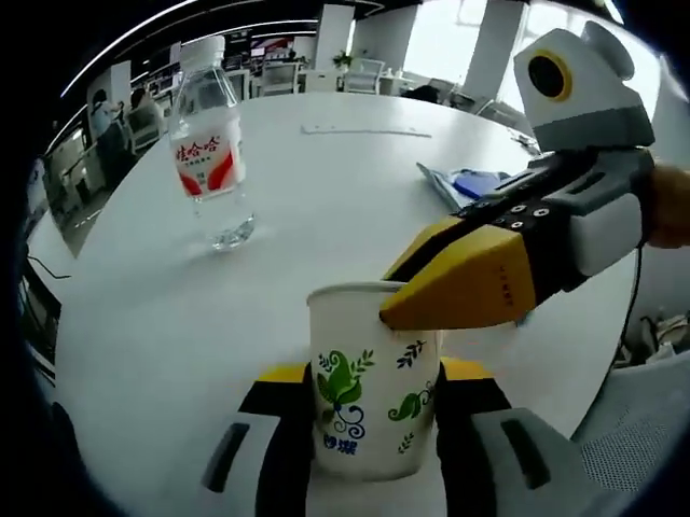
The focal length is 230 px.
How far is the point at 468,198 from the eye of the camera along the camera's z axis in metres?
0.277

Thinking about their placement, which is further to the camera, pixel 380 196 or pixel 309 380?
pixel 380 196

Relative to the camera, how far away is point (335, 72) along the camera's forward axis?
2137mm

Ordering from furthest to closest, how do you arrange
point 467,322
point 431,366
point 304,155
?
point 304,155, point 431,366, point 467,322

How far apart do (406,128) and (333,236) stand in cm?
42.4

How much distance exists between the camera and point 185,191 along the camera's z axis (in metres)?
0.121

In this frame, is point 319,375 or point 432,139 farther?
point 432,139

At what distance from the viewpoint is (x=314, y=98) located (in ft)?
2.067

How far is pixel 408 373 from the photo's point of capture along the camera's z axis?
0.079 metres

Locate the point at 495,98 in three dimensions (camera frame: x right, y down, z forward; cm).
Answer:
(151.8, -198.3, 184.3)

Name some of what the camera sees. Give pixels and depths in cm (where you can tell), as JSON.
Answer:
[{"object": "thin strip", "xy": [364, 131], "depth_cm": 41.3}, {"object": "white paper cup", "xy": [372, 404], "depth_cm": 7.5}, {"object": "white table", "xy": [323, 205], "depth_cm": 23.3}, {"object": "clear water bottle", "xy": [209, 162]}]

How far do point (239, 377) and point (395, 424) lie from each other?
10.2 cm

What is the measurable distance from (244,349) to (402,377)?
10.9cm

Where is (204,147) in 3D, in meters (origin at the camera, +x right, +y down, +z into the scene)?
(-0.103, -0.075, 0.102)

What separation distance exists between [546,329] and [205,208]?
0.320m

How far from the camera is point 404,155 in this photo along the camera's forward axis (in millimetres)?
354

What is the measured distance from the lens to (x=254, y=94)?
1.959m

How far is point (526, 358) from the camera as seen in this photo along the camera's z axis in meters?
0.149
